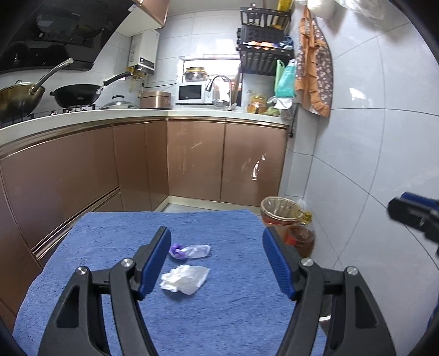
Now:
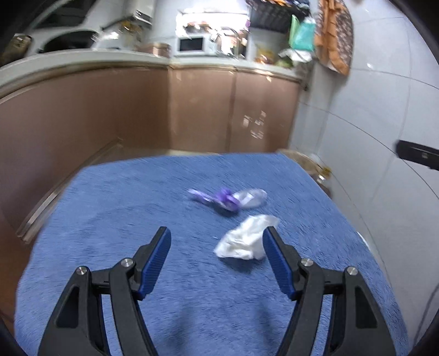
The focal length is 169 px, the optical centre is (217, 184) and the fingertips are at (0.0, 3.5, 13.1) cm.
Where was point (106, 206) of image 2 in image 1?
[99, 245]
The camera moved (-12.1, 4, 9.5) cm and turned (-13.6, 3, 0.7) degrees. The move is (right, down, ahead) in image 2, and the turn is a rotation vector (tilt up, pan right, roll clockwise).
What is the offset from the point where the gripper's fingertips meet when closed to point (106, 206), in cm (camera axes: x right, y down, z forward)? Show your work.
Match in image 1: (99, 245)
Lens distortion: too large to triangulate
Estimated depth ≈ 25.3 cm
Right of the camera ≈ -19.9 cm
Down from the camera ≈ 4.1 cm
From the fingertips = (right, down, depth) − fingertips = (-19.9, 4.1, 25.3) − (0.0, 3.5, 13.1) = (-19.9, 0.6, 12.2) cm
Between the fingers? no
